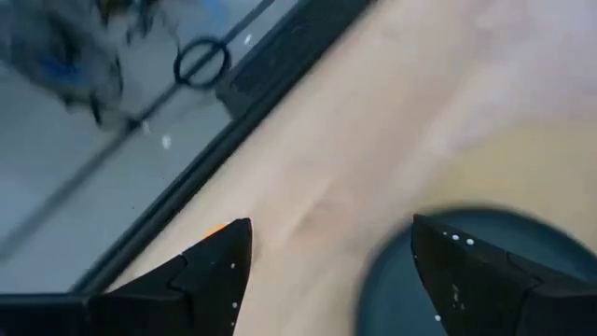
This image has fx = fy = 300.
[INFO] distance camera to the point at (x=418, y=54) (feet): 1.2
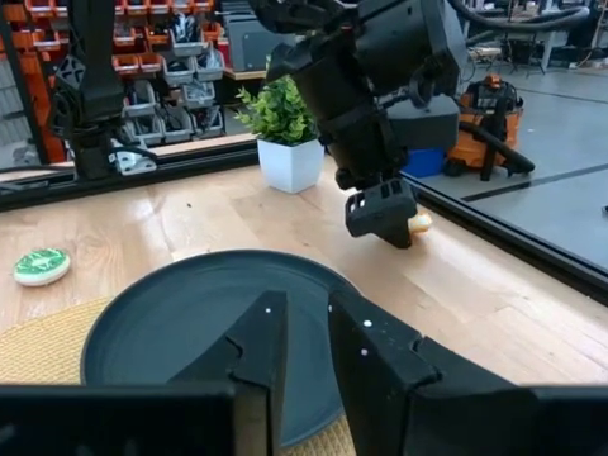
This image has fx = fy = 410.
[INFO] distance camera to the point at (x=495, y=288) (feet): 1.2
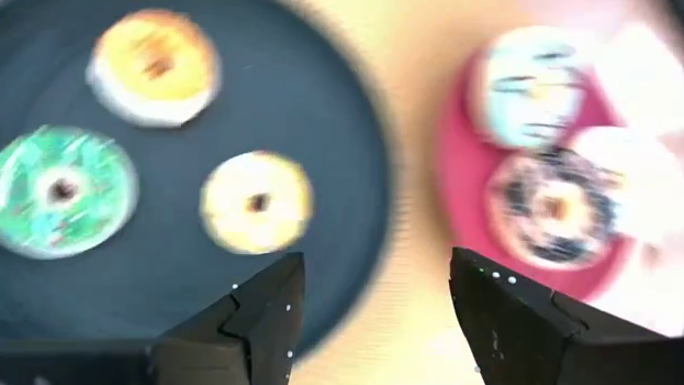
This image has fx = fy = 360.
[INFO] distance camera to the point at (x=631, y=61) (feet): 1.2
